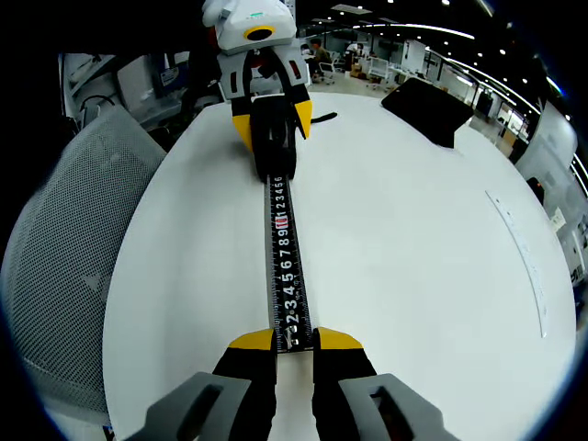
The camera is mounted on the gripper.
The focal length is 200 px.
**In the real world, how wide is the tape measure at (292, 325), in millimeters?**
25 mm.

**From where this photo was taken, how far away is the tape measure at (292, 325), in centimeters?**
11.7 cm.

